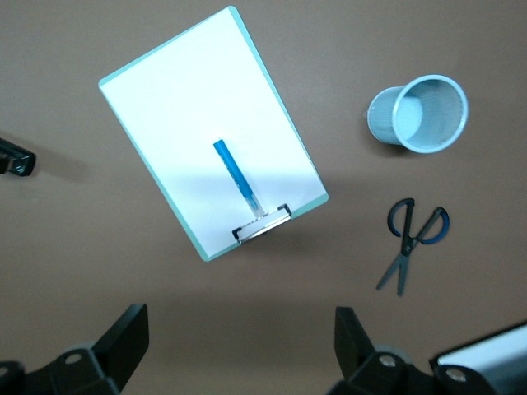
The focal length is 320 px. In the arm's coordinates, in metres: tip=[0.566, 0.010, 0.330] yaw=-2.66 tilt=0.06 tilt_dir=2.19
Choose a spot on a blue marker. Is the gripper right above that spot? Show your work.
Blue marker: at (222, 150)
Going straight down, the gripper lands at: (254, 200)
Gap right in the image ≈ -0.044 m
Gap up in the image ≈ 0.076 m
Image right, in the arm's axes = (cos(yaw), sin(yaw)) = (cos(-2.66), sin(-2.66)) = (-0.886, -0.463)
Image up, in the arm's axes = (-sin(yaw), cos(yaw)) = (0.463, -0.886)
Move = gap right * image right + gap up * image up = -0.044 * (-0.886, -0.463) + 0.076 * (0.463, -0.886) = (0.074, -0.047) m
New position = tip + move = (0.566, 0.010) + (0.074, -0.047) = (0.640, -0.037) m
Length of the move = sqrt(0.074^2 + (-0.047)^2) = 0.088 m
Lined up (within 0.02 m)? 0.088 >= 0.02, so no
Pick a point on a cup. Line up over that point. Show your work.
Cup: at (422, 115)
Going straight down, the gripper lands at: (254, 200)
Gap right in the image ≈ 0.245 m
Gap up in the image ≈ 0.123 m
Image right, in the arm's axes = (cos(yaw), sin(yaw)) = (cos(-2.66), sin(-2.66)) = (-0.886, -0.463)
Image up, in the arm's axes = (-sin(yaw), cos(yaw)) = (0.463, -0.886)
Move = gap right * image right + gap up * image up = 0.245 * (-0.886, -0.463) + 0.123 * (0.463, -0.886) = (-0.160, -0.222) m
New position = tip + move = (0.566, 0.010) + (-0.160, -0.222) = (0.406, -0.212) m
Length of the move = sqrt((-0.160)^2 + (-0.222)^2) = 0.274 m
Lined up already (within 0.02 m)? 0.274 >= 0.02, so no
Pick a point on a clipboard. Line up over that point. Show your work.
Clipboard: at (202, 90)
Going straight down, the gripper lands at: (254, 200)
Gap right in the image ≈ -0.071 m
Gap up in the image ≈ 0.161 m
Image right, in the arm's axes = (cos(yaw), sin(yaw)) = (cos(-2.66), sin(-2.66)) = (-0.886, -0.463)
Image up, in the arm's axes = (-sin(yaw), cos(yaw)) = (0.463, -0.886)
Move = gap right * image right + gap up * image up = -0.071 * (-0.886, -0.463) + 0.161 * (0.463, -0.886) = (0.137, -0.110) m
New position = tip + move = (0.566, 0.010) + (0.137, -0.110) = (0.703, -0.100) m
Length of the move = sqrt(0.137^2 + (-0.110)^2) = 0.176 m
Lined up already (within 0.02 m)? 0.176 >= 0.02, so no
